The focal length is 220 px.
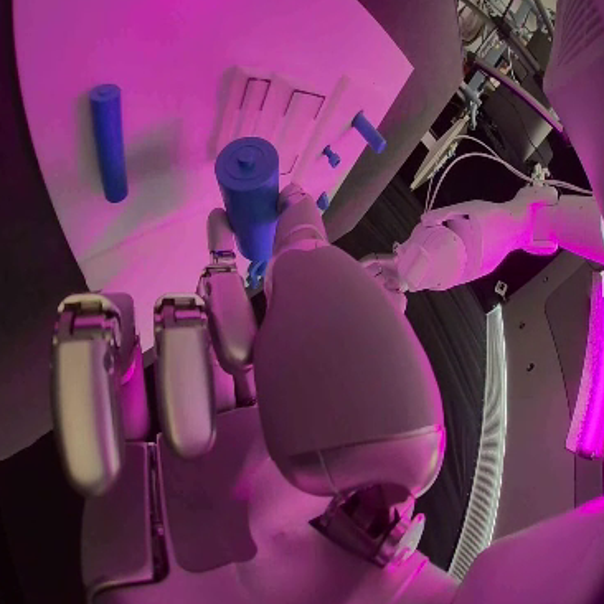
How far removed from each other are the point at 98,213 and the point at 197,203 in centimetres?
8.1

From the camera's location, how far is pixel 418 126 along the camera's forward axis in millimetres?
453

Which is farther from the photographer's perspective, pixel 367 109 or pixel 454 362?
pixel 454 362

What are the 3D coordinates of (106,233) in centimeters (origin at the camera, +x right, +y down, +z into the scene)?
(-12.9, -3.4, 10.6)

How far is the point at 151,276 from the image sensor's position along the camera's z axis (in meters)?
0.180

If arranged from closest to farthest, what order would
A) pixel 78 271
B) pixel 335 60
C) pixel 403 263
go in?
pixel 78 271 → pixel 335 60 → pixel 403 263

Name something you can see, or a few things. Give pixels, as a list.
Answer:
- short blue plastic cylinder [250, 193]

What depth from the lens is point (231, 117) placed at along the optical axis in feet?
0.370

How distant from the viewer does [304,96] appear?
12.7 centimetres

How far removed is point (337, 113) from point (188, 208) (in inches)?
6.51

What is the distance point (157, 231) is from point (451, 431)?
1.817m

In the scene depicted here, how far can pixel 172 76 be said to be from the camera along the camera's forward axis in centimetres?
7.4

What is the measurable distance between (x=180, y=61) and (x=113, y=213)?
86 millimetres

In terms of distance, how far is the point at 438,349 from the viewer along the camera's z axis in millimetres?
1477

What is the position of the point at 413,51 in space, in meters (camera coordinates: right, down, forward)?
(0.158, -0.251, 0.196)

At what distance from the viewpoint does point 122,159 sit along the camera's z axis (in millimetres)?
74

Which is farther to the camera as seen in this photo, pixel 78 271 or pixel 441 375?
pixel 441 375

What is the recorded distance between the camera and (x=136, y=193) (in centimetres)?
10.7
